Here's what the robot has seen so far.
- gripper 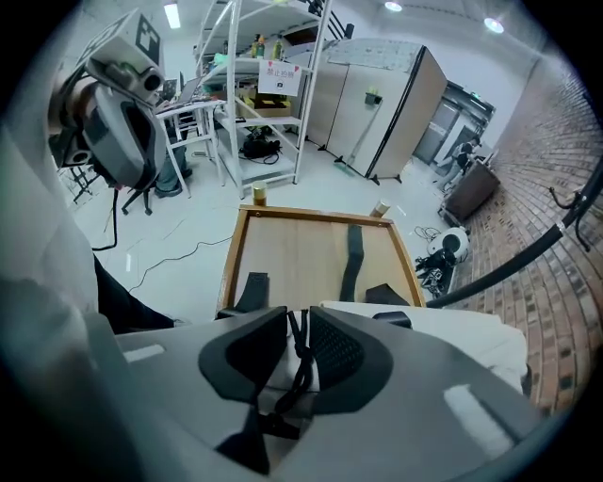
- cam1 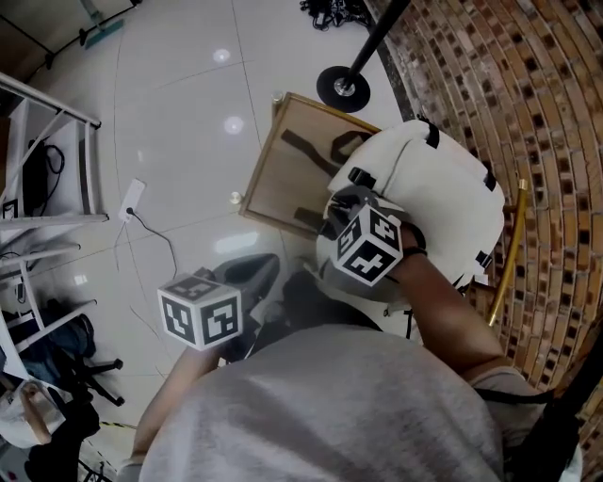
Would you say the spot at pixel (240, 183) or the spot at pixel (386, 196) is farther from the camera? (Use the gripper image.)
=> the spot at pixel (386, 196)
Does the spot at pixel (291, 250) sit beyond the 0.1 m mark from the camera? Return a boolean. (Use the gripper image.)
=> true
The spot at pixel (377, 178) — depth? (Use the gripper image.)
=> approx. 1.82 m
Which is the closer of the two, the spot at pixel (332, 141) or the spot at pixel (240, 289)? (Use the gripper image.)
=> the spot at pixel (240, 289)
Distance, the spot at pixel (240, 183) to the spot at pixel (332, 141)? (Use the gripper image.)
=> approx. 1.68 m
